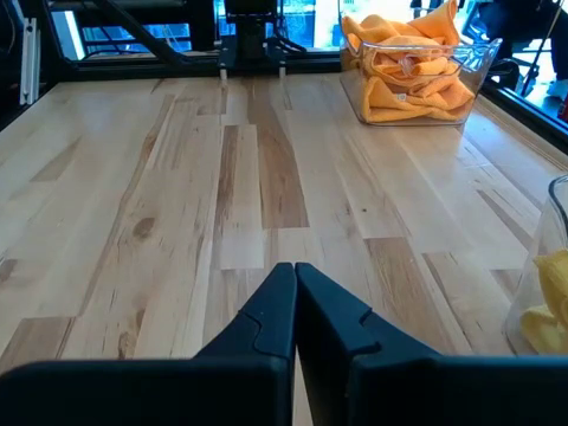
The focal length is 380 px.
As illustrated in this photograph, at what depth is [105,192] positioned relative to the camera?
0.398 m

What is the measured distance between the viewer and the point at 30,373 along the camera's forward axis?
3.3 cm

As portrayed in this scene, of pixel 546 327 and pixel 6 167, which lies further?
pixel 6 167

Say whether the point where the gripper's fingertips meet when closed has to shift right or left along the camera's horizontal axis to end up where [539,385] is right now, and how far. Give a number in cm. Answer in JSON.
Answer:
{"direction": "right", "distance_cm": 1.9}

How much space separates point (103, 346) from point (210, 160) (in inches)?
10.14

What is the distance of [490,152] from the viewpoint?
476 millimetres

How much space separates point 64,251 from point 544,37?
3347 millimetres

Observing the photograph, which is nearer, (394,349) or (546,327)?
(394,349)

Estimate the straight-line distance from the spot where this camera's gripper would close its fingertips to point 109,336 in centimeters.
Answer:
20.3

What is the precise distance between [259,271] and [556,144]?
0.425m

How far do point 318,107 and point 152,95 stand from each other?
0.280 metres

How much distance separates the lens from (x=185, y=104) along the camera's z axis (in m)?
0.599

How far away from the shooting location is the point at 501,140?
0.503 meters

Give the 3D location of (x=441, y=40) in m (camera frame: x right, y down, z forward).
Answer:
(0.226, -0.248, 0.564)

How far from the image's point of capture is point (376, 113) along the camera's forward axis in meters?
0.531

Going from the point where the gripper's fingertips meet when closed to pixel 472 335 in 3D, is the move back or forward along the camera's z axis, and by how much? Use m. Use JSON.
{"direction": "forward", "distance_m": 0.156}

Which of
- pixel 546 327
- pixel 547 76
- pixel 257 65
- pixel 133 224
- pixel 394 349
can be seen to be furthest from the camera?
pixel 547 76

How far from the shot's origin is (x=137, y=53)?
749 millimetres

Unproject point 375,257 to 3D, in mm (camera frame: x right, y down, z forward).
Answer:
(76, 37, 325)

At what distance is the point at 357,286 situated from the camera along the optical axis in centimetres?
29.8

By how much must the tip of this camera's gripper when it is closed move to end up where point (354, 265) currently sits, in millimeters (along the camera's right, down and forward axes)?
(53, 24, 208)

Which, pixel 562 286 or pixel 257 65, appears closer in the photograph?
pixel 562 286

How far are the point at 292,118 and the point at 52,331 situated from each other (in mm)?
407

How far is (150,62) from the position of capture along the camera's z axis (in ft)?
2.370

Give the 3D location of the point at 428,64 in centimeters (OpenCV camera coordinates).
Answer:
(18.8, -19.3, 51.1)

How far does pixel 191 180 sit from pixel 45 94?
1.368 ft

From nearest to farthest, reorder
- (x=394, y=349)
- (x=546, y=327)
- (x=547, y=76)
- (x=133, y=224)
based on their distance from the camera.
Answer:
1. (x=394, y=349)
2. (x=546, y=327)
3. (x=133, y=224)
4. (x=547, y=76)
